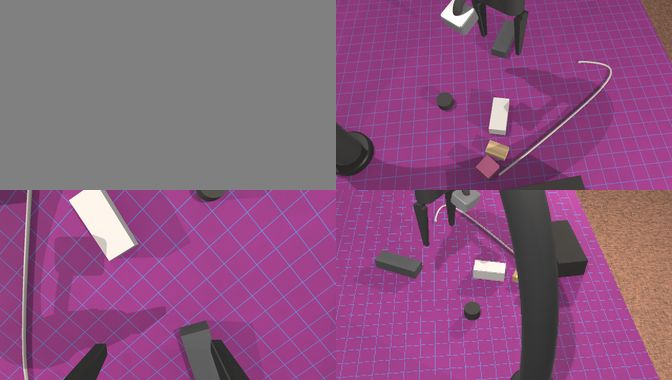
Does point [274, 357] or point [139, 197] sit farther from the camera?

Point [274, 357]

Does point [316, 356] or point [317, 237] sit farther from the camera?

Point [316, 356]

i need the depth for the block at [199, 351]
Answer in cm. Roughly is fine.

25 centimeters

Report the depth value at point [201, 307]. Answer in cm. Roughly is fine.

26 centimeters

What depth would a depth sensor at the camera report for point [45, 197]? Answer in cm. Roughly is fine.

23 centimeters

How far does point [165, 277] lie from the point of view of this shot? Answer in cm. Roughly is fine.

25 centimeters

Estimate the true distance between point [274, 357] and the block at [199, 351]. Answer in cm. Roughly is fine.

12 centimeters

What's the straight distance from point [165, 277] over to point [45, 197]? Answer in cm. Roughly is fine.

17 centimeters

